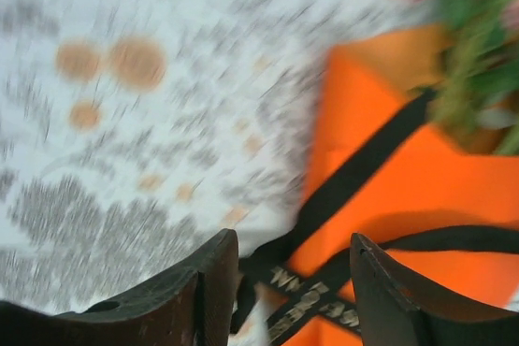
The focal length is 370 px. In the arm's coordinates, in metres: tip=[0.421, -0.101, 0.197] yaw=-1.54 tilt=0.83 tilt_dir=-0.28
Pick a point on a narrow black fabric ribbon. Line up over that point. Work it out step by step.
Narrow black fabric ribbon: at (313, 295)
Going straight down, the gripper lands at: (229, 197)
Offset right in the picture: about 0.062 m
Offset up in the picture: about -0.078 m
Picture right, in the arm's axes = (cos(yaw), sin(yaw)) = (cos(-1.54), sin(-1.54)) = (0.031, -1.000)
Picture up, in the arm's axes = (-sin(yaw), cos(yaw)) = (1.000, 0.031)
Move = offset right * picture right + offset up * picture up = 0.062 * (0.031, -1.000) + (-0.078) * (1.000, 0.031) = (-0.076, -0.064) m
Goal = tip + move = (0.421, -0.101) + (-0.076, -0.064) = (0.345, -0.165) m
Length of the move = sqrt((-0.076)^2 + (-0.064)^2) = 0.099 m
Already lined up (within 0.02 m)? 0.099 >= 0.02, so no
